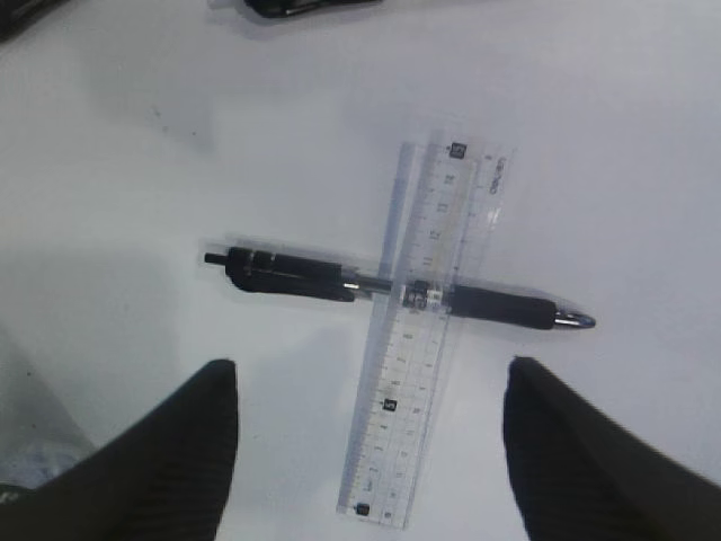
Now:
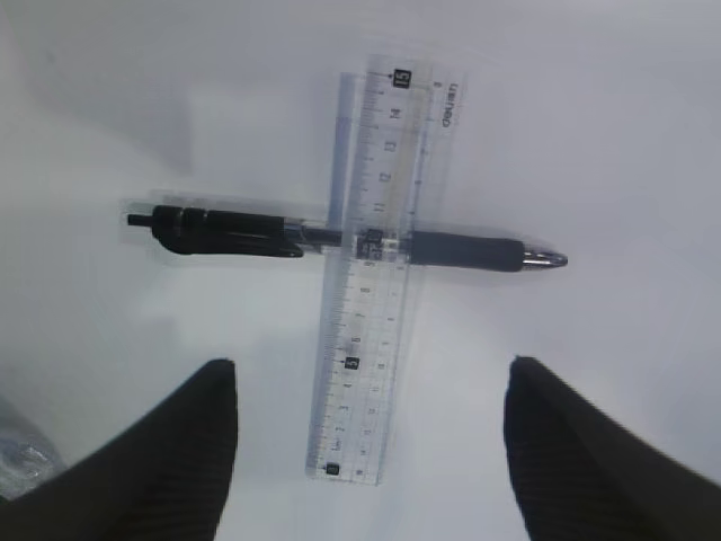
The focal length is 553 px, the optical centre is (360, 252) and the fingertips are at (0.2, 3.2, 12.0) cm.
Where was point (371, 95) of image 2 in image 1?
[430, 163]
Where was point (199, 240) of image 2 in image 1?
[266, 280]
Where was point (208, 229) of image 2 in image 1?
[274, 271]
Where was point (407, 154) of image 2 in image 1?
[456, 216]
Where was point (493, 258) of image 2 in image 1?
[527, 315]
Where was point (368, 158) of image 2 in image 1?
[422, 217]
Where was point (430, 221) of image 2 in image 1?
[472, 277]
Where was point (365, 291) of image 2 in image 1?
[407, 337]
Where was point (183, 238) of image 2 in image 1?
[251, 277]
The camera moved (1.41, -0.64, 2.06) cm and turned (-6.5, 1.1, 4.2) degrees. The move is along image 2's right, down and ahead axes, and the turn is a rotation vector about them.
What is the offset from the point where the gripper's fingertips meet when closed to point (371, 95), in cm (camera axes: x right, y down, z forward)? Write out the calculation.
Same point in image 1: (430, 163)
Lens distortion: small
Corrected for the turn = (430, 163) rotated by (6.5, -1.1, -4.2) degrees = (412, 93)
Disparity in x = 412 - 371 = 41 px
Pixels from centre = 412 - 360 = 52 px
Depth = (focal length * move right - pixels from centre * move ahead) / disparity = (553 * 1.41 - 52 * 2.06) / 41 = (779.73 - 107.12) / 41 = 672.61 / 41 = 16.4 cm
Right of the camera = (x - centre x) * depth / focal length = (371 - 360) * 16.4 / 553 = 0.3 cm
Down from the camera = (y - centre y) * depth / focal length = (95 - 252) * 16.4 / 553 = -4.7 cm
From the fingertips = (right, down, depth) - fingertips = (0.3, -4.7, 16.4) - (0.2, 3.2, 12.0) = (0.1, -7.9, 4.4) cm
Is that point where the fingertips would close? no
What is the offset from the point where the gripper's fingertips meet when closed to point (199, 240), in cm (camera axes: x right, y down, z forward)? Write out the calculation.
Same point in image 1: (266, 280)
Lens distortion: small
Corrected for the turn = (266, 280) rotated by (6.5, -1.1, -4.2) degrees = (255, 224)
Disparity in x = 255 - 199 = 56 px
Pixels from centre = 255 - 360 = -105 px
Depth = (focal length * move right - pixels from centre * move ahead) / disparity = (553 * 1.41 - (-105) * 2.06) / 56 = (779.73 - (-216.3)) / 56 = 996.03 / 56 = 17.8 cm
Right of the camera = (x - centre x) * depth / focal length = (199 - 360) * 17.8 / 553 = -5.2 cm
Down from the camera = (y - centre y) * depth / focal length = (240 - 252) * 17.8 / 553 = -0.4 cm
From the fingertips = (right, down, depth) - fingertips = (-5.2, -0.4, 17.8) - (0.2, 3.2, 12.0) = (-5.4, -3.6, 5.8) cm
Is that point where the fingertips would close? no
